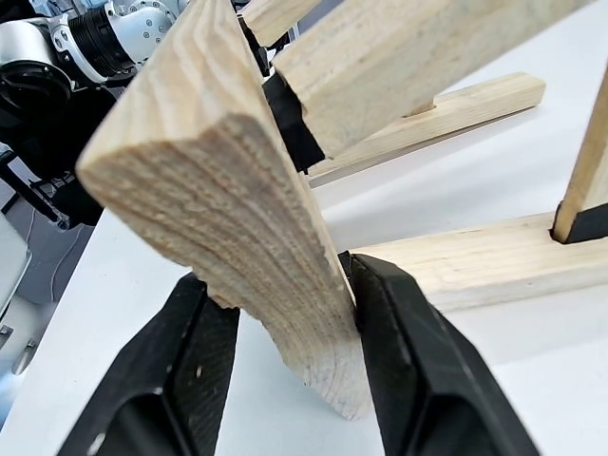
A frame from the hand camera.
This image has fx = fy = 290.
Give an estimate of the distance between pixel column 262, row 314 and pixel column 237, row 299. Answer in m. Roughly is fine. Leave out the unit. 0.01
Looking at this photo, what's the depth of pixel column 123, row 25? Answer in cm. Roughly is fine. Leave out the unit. 28
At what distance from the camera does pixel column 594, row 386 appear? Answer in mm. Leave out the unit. 114
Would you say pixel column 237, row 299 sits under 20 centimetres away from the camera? Yes.
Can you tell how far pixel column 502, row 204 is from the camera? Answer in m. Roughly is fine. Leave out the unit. 0.19
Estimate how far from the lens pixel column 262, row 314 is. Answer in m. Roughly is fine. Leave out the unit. 0.07
